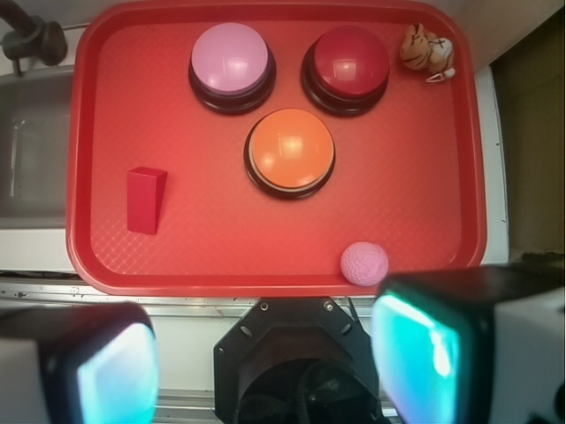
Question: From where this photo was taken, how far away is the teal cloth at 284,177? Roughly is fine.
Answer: I can't answer that: there isn't a teal cloth in the photo.

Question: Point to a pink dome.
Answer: 231,59

